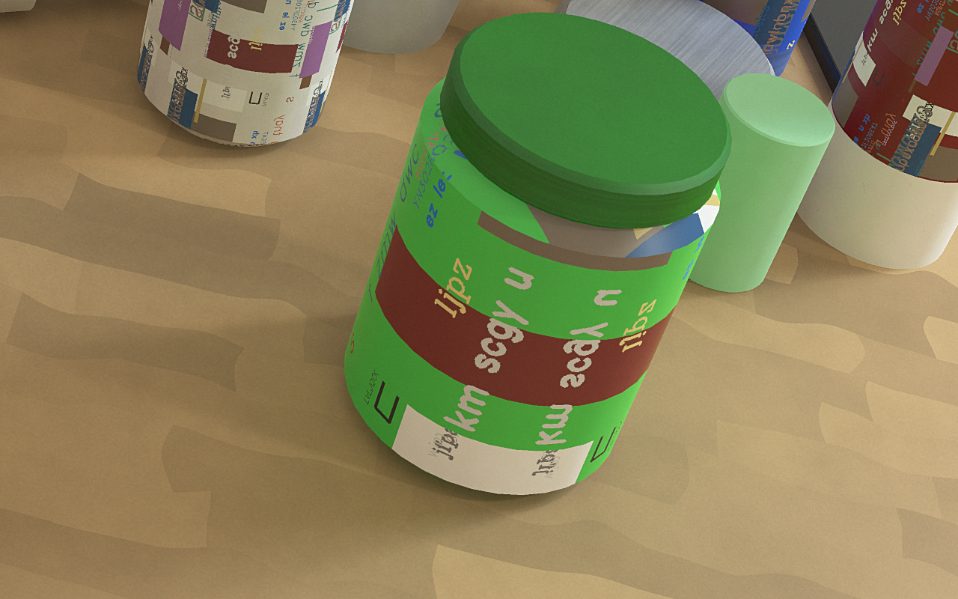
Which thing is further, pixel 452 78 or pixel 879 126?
pixel 879 126

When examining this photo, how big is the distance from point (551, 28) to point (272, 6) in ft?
0.369

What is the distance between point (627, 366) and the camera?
561 millimetres

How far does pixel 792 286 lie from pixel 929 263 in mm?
63

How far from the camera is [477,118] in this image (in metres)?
0.520

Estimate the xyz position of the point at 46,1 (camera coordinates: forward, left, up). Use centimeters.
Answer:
(70.7, 14.9, 10.3)

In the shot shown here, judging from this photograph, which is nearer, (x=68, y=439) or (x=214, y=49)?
(x=68, y=439)

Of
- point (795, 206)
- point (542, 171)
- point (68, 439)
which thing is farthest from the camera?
point (795, 206)

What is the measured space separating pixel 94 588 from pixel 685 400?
20.5 cm

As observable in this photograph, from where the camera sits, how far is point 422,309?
551 millimetres

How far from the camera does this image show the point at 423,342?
1.822 feet

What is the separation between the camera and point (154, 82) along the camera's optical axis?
2.183 ft

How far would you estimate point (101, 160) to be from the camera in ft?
2.134

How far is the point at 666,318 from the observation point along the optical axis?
562 millimetres

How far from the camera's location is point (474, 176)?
527mm

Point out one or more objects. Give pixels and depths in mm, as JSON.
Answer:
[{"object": "jar", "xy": [535, 251], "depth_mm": 523}]

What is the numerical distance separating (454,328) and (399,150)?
6.46 inches

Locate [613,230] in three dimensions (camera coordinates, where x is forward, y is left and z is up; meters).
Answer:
(0.524, -0.034, 0.018)
